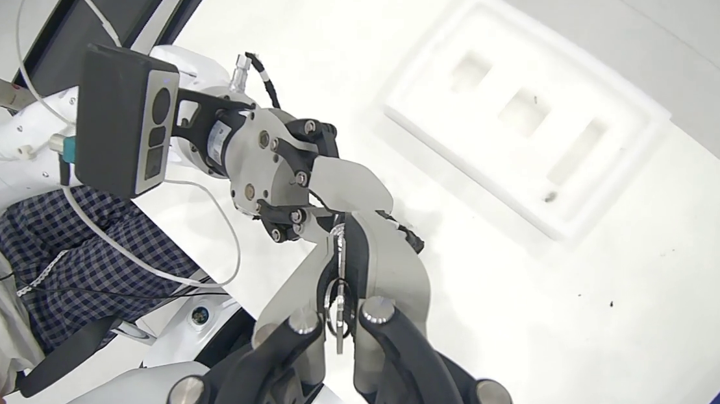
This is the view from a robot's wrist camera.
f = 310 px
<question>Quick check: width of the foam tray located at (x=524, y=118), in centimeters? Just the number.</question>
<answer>22</answer>
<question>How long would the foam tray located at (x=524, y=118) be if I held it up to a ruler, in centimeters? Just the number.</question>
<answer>34</answer>
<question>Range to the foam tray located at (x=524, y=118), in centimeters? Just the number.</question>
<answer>41</answer>
